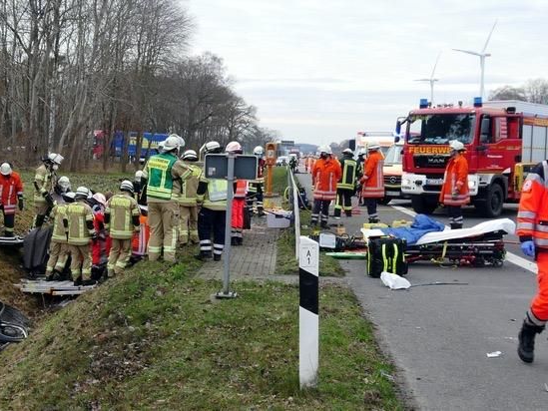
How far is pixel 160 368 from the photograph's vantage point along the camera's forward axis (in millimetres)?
6478

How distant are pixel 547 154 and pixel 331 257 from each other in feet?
39.0

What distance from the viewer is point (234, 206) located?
13572 millimetres

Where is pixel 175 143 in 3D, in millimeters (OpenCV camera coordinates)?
(-1531, -967, 11855)

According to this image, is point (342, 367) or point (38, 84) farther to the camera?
point (38, 84)

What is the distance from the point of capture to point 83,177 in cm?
3924

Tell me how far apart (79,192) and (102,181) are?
2074cm

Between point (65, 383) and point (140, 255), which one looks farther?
point (140, 255)

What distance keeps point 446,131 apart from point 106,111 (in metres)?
41.5

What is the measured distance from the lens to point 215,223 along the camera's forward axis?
11885mm

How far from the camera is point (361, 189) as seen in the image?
18.4m

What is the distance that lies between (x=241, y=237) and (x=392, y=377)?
8.24m

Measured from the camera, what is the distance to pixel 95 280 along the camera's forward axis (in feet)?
47.0

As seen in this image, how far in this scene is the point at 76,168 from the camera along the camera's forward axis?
4799 cm

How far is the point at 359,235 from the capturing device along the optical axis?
15.3m

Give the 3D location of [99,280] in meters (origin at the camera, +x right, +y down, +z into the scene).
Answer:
(-3.26, 1.41, 14.28)

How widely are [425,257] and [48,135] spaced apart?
35206mm

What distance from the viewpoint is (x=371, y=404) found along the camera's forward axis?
5307 millimetres

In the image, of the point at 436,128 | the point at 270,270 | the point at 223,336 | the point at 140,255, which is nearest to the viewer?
the point at 223,336

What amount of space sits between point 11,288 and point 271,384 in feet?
33.1

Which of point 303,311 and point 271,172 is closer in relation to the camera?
point 303,311

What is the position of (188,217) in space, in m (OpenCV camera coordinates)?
(-1.48, 0.22, 13.19)

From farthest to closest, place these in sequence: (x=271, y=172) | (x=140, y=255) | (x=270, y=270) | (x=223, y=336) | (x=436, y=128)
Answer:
(x=271, y=172) > (x=436, y=128) > (x=140, y=255) > (x=270, y=270) > (x=223, y=336)
